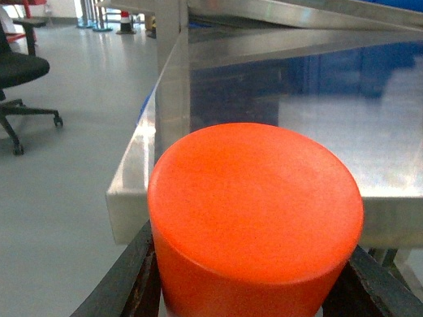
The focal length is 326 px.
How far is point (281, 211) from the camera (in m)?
0.063
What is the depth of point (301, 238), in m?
0.061
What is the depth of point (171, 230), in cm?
6.2
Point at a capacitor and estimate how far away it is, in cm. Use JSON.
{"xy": [255, 207], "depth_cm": 6.3}
